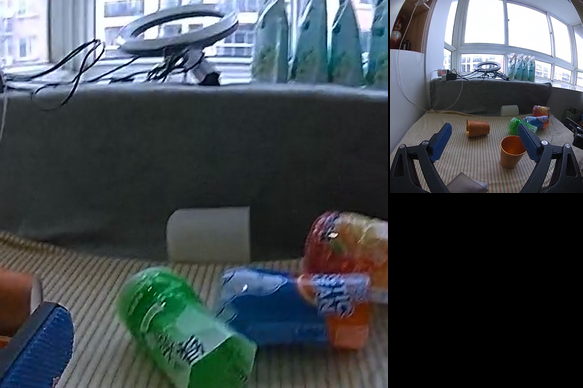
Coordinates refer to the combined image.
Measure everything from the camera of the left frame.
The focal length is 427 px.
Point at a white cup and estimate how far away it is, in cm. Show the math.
Location: (208, 231)
Endpoints: (165, 236), (250, 235)
Size in the image = √((250 − 165)² + (236 − 235)²) = 85 px
Actual size ≈ 10.0 cm
Depth = focal length × actual size ÷ size in the image = 427 × 10.0 ÷ 85 = 50.2 cm
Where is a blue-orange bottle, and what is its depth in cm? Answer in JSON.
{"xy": [294, 315], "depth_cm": 32.4}
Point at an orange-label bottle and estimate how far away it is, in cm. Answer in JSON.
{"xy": [359, 250], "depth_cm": 37.7}
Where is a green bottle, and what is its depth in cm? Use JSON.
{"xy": [184, 339], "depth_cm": 27.9}
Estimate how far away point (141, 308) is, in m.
0.32
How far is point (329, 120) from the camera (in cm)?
50.6
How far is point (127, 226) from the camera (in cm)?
54.9
